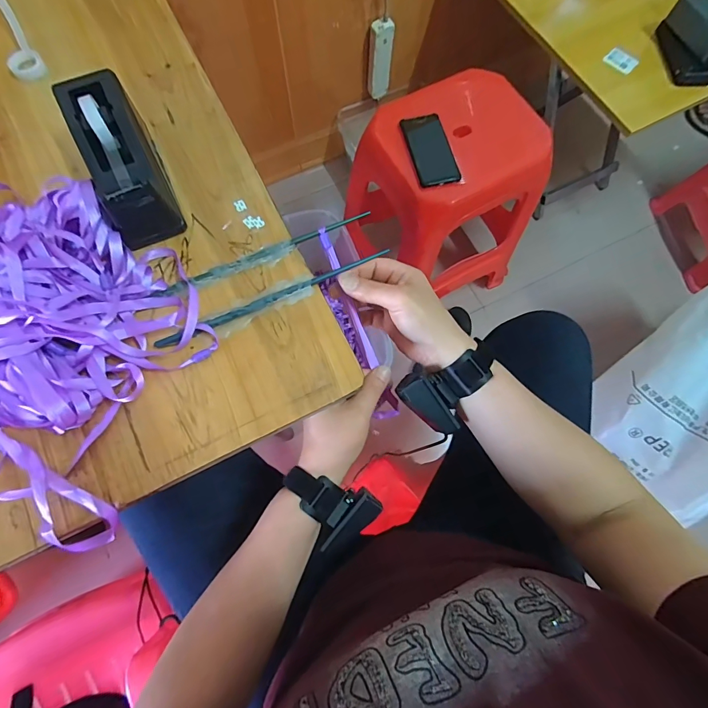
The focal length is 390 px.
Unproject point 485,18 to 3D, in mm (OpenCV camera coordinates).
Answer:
(373, -955, 1106)

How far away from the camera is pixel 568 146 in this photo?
1395 mm

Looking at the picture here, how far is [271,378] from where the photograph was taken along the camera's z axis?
0.351 metres

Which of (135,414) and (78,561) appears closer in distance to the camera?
(135,414)

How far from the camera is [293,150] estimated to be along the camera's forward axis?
1179 mm

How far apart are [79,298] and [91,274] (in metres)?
0.025

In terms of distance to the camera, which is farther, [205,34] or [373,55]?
[373,55]

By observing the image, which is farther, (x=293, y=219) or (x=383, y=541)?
(x=293, y=219)

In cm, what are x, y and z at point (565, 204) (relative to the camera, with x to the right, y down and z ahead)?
(76.0, -53.8, 138.9)

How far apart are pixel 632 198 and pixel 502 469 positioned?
1.344 meters

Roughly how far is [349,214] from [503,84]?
43.2cm

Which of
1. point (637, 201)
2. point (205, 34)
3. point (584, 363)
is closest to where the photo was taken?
point (584, 363)

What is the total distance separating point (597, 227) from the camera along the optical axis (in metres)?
1.347

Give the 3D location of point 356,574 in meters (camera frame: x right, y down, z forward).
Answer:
(0.003, 0.231, 0.399)

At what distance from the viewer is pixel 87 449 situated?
32.6 centimetres

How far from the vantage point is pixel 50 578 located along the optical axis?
1.005 meters

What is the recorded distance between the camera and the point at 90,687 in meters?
0.645

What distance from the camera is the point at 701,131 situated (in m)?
1.381

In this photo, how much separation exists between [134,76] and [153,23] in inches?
3.58

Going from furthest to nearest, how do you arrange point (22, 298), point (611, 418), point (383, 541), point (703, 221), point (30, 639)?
point (703, 221) → point (611, 418) → point (30, 639) → point (383, 541) → point (22, 298)

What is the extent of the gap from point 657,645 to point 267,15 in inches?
45.46

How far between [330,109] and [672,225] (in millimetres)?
1150

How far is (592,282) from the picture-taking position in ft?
4.003
